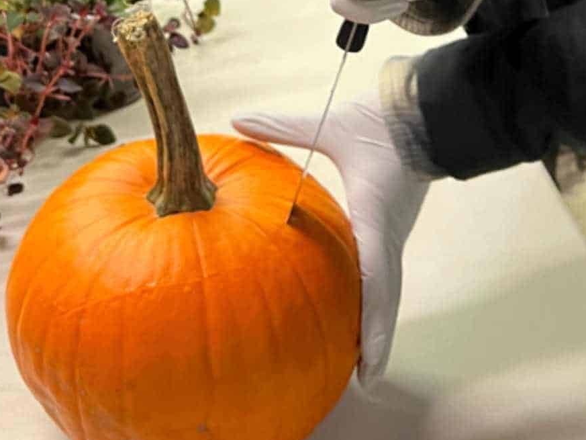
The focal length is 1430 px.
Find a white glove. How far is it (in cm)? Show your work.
Pixel: (367, 206)
Edges: (335, 109), (382, 373)
Apparent size = sqrt((382 - 335)^2 + (373 - 109)^2) = 268 px
Actual size ≈ 16.7 cm
Distance = focal length * actual size / apparent size = 1430 * 16.7 / 268 = 89.1 cm
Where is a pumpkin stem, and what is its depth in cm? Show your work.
Pixel: (166, 119)
Edges: (137, 13), (192, 211)
Apparent size = sqrt((192 - 137)^2 + (211 - 13)^2) = 205 px
Actual size ≈ 11.4 cm
Distance = focal length * actual size / apparent size = 1430 * 11.4 / 205 = 79.5 cm
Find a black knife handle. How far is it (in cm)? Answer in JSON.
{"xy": [357, 30], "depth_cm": 80.5}
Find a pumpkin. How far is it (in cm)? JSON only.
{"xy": [184, 296], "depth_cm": 76.1}
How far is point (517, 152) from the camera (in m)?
0.891
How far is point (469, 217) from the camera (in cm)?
101.9
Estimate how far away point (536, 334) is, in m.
0.925
